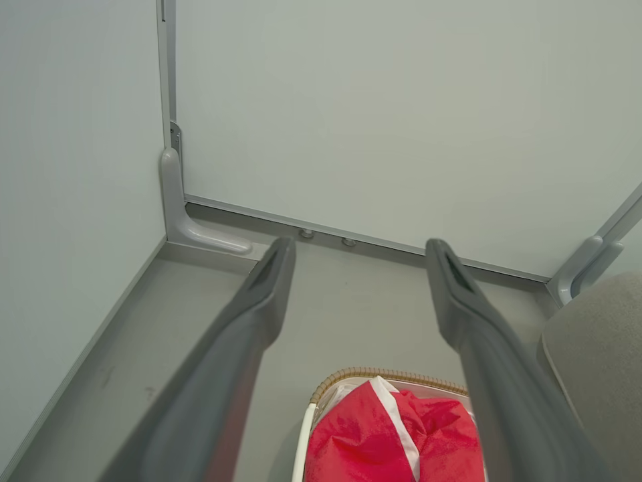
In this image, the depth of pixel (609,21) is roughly 44.3 cm.
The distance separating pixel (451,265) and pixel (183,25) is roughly 60.5 cm.
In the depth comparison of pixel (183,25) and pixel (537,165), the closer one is pixel (183,25).
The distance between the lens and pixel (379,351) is 63.2 cm.
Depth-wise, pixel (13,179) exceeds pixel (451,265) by 18.6 cm.
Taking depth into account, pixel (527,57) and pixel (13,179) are 68.4 cm apart.
